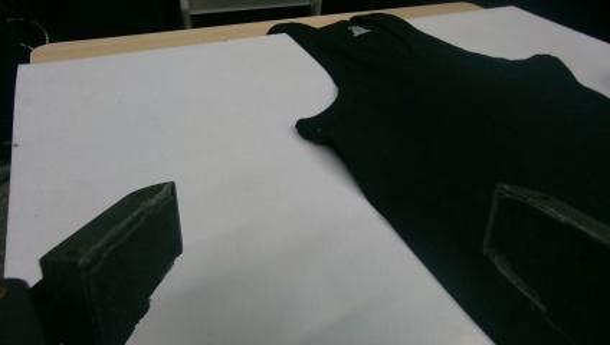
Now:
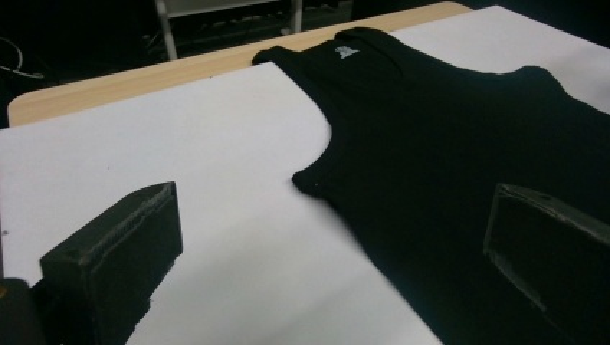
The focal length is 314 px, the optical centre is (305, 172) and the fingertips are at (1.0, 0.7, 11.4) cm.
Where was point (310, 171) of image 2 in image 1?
[314, 120]
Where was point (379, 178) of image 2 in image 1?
[382, 133]
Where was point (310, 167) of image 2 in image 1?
[314, 117]
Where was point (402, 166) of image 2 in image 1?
[405, 125]
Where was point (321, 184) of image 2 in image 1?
[324, 132]
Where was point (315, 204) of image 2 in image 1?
[318, 149]
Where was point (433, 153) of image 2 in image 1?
[438, 117]
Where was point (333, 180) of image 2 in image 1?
[336, 129]
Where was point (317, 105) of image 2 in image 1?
[325, 70]
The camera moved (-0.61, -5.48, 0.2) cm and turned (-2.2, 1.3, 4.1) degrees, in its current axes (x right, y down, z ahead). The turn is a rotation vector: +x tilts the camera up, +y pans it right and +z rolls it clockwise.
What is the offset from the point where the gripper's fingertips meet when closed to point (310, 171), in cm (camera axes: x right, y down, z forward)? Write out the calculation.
Same point in image 1: (314, 120)
Lens distortion: small
Corrected for the turn = (314, 120) rotated by (2.2, -1.3, -4.1) degrees = (303, 107)
Disparity in y = 107 - 171 = -64 px
Pixels from centre = 107 - 172 = -65 px
Depth = (focal length · move down - pixels from centre · move ahead) / disparity = (314 · (-5.48) - (-65) · 0.2) / (-64) = (-1720.72 - (-13)) / (-64) = -1707.72 / (-64) = 26.7 cm
Right of the camera = (x - centre x) · depth / focal length = (310 - 305) · 26.7 / 314 = 0.4 cm
Down from the camera = (y - centre y) · depth / focal length = (171 - 172) · 26.7 / 314 = -0.1 cm
From the fingertips = (right, down, depth) - fingertips = (0.4, -0.1, 26.7) - (1.0, 0.7, 11.4) = (-0.6, -0.8, 15.3) cm
Is that point where the fingertips would close? no
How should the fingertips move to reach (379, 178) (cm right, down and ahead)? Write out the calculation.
Same point in image 1: (382, 133)
Lens distortion: small
Corrected for the turn = (382, 133) rotated by (2.2, -1.3, -4.1) degrees = (372, 116)
Disparity in y = 116 - 178 = -62 px
Pixels from centre = 116 - 172 = -56 px
Depth = (focal length · move down - pixels from centre · move ahead) / disparity = (314 · (-5.48) - (-56) · 0.2) / (-62) = (-1720.72 - (-11.2)) / (-62) = -1709.52 / (-62) = 27.6 cm
Right of the camera = (x - centre x) · depth / focal length = (379 - 305) · 27.6 / 314 = 6.5 cm
Down from the camera = (y - centre y) · depth / focal length = (178 - 172) · 27.6 / 314 = 0.5 cm
From the fingertips = (right, down, depth) - fingertips = (6.5, 0.5, 27.6) - (1.0, 0.7, 11.4) = (5.5, -0.2, 16.2) cm
Is that point where the fingertips would close? no
